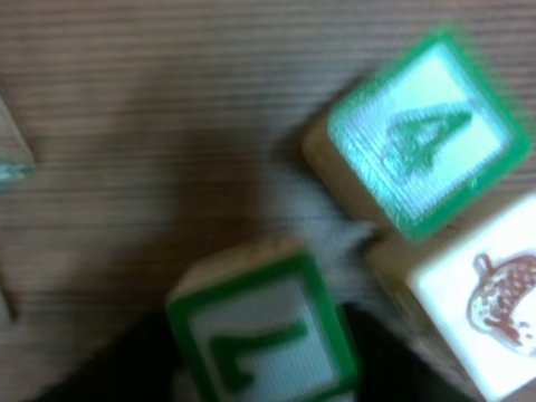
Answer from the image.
After mirroring the image left-to-right, would the green-faced cube located at x=258, y=327 sit to the left or right of the hammer-print cube located at x=420, y=140?
[A] right
[B] left
[A]

If detections are sorted by top-left-origin y in ascending order, which comes first, the green-faced cube located at x=258, y=327 or the hammer-print cube located at x=420, y=140?
[A] the hammer-print cube
[B] the green-faced cube
[A]

Counting the hammer-print cube located at x=420, y=140 and the green-faced cube located at x=258, y=327, how many lie further left in the image than the green-faced cube located at x=258, y=327: one or none?
[A] one
[B] none
[B]

